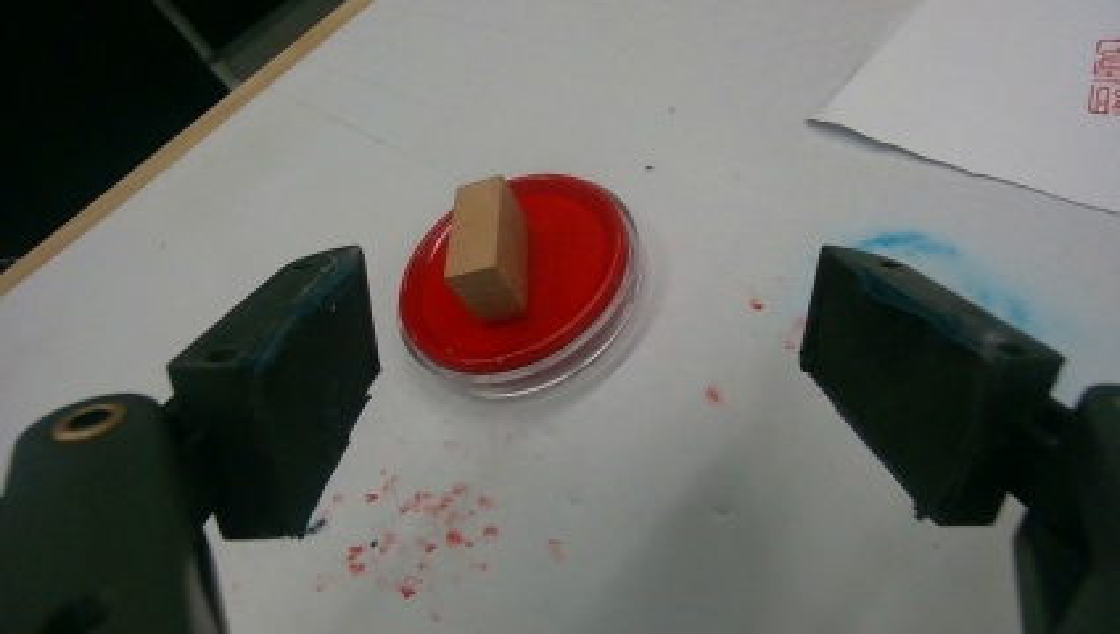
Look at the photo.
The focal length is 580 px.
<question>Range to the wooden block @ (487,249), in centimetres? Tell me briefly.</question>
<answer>Looking through the camera, the wooden block @ (487,249) is about 15.0 cm away.</answer>
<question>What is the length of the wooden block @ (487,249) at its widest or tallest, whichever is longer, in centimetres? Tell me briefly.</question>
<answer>Judging from the image, the wooden block @ (487,249) is about 4.0 cm long.</answer>
